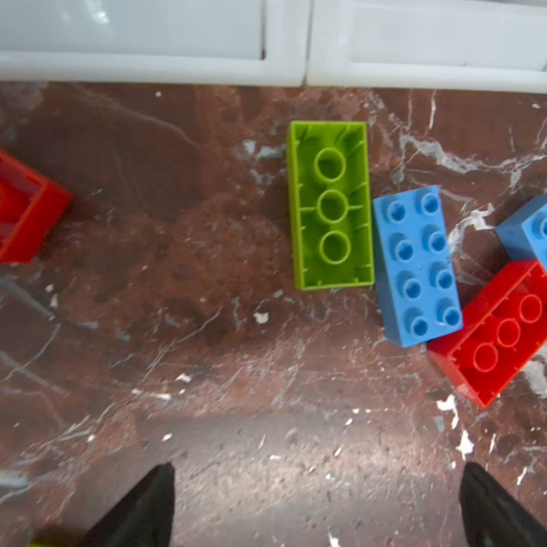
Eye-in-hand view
If the robot picked up the red cube lego seen at (x=517, y=312), it would carry it to the blue lego seen at (x=413, y=267) by moving it to the left in the frame.
In this photo, the way the green lego seen at (x=326, y=148) must go, left or right, to reach the red cube lego seen at (x=517, y=312) is right.
the on-screen vertical direction for getting the green lego seen at (x=326, y=148) to the red cube lego seen at (x=517, y=312) is down
